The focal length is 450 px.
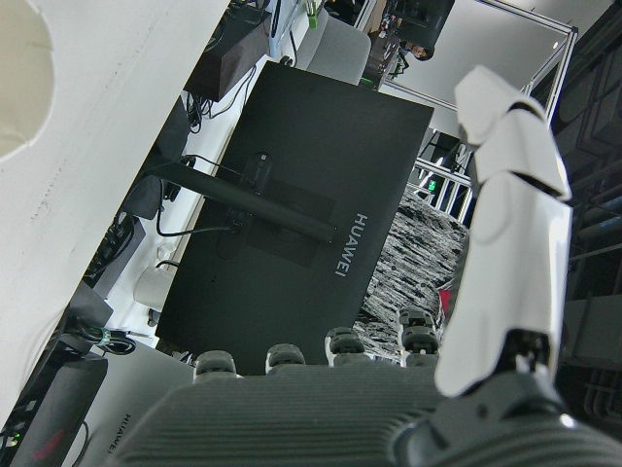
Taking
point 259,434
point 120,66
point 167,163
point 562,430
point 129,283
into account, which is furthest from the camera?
point 129,283

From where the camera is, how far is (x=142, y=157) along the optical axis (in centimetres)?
56.5

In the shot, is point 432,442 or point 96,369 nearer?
point 432,442

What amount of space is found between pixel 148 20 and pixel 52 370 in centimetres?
47.1

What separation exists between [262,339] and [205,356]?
0.58 m

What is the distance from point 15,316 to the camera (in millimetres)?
447

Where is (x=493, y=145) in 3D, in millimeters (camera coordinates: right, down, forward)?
(46, -23, 115)

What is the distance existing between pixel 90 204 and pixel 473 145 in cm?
46.4

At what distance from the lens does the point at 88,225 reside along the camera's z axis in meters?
0.51

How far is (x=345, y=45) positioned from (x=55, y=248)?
6.164 ft

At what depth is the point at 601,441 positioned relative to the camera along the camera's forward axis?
3.16 inches

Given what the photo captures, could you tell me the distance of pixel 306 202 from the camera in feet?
2.46

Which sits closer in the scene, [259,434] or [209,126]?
[259,434]

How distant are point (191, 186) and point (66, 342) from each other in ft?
0.96

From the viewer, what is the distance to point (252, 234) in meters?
0.76

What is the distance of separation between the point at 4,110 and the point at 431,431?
0.23 metres

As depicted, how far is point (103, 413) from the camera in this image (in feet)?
2.71

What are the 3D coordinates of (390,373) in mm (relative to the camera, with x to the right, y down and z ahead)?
(21, 36, 121)

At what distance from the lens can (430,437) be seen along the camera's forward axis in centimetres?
9.4

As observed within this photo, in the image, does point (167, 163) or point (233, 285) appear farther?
point (233, 285)

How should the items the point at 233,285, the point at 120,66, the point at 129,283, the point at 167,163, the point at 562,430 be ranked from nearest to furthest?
the point at 562,430 < the point at 120,66 < the point at 167,163 < the point at 233,285 < the point at 129,283

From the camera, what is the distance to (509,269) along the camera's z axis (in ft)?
0.31

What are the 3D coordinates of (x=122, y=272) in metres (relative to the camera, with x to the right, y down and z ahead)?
(-0.345, 0.066, 0.822)
